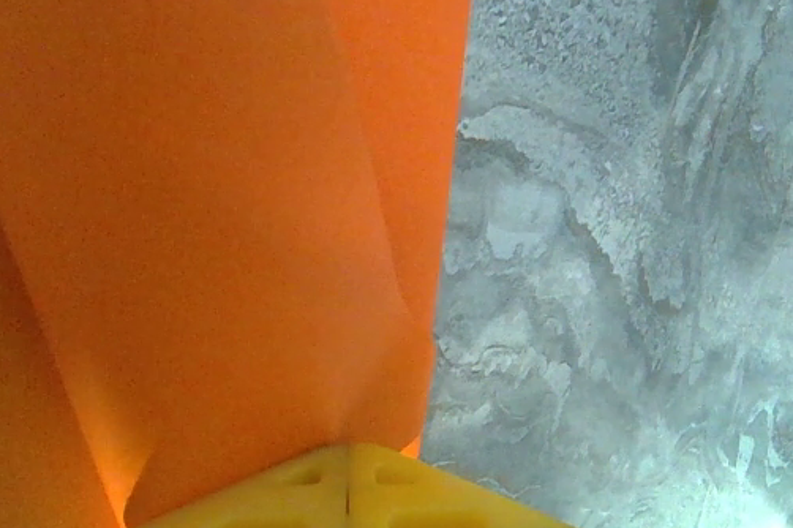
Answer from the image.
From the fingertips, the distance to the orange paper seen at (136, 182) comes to 56 mm.
